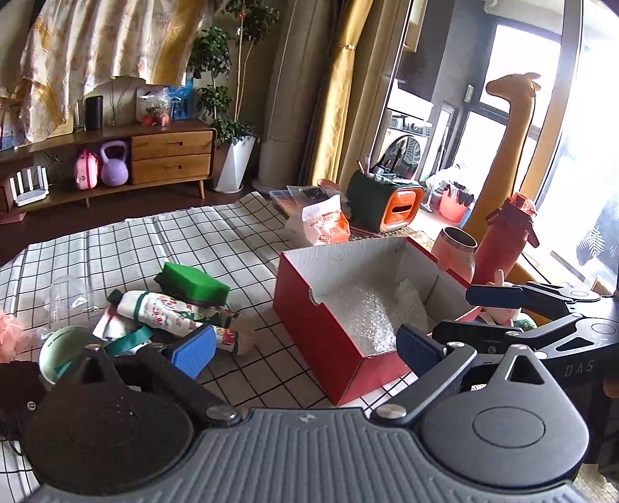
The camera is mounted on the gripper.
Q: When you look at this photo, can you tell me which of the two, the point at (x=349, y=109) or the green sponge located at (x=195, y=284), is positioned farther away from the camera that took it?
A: That would be the point at (x=349, y=109).
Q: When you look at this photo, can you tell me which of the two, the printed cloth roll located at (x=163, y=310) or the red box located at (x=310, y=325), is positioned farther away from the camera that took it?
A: That would be the red box.
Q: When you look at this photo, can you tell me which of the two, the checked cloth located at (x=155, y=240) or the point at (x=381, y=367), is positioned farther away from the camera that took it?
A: That would be the checked cloth located at (x=155, y=240).
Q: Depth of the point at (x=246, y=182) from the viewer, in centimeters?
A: The depth is 205.3 cm.
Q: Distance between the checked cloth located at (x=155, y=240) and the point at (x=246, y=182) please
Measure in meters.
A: Somewhere around 1.599 m.
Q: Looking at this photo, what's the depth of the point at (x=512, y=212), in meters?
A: The depth is 0.502 m.
